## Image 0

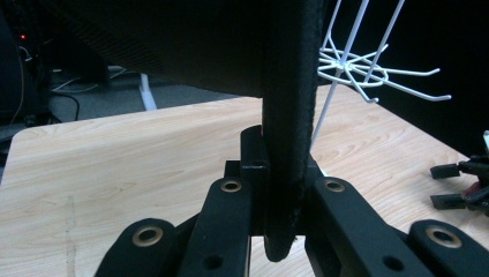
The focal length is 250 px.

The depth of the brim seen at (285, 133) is 2.6 in.
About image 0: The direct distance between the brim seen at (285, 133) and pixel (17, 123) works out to 67.1 in.
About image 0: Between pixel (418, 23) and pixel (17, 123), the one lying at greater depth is pixel (17, 123).
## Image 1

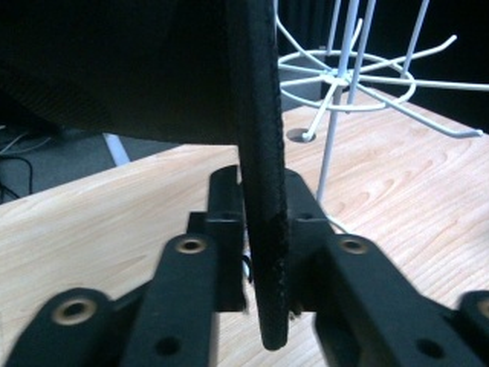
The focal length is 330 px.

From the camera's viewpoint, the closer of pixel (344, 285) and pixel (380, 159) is pixel (344, 285).
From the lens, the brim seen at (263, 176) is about 2.8 in away.
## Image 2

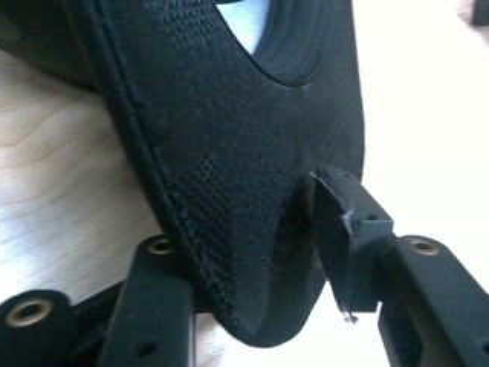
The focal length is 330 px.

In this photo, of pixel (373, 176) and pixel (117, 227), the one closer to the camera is pixel (117, 227).
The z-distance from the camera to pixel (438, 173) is 7.9 in.
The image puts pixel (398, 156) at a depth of 7.7 in.
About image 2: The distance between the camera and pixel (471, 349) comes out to 1.9 in.
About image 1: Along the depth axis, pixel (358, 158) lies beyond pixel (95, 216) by 3.9 in.
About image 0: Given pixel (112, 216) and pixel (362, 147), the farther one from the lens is pixel (362, 147).
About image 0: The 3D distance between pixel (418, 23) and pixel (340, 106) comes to 22.0 in.
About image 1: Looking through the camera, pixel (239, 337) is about 11.7 in away.
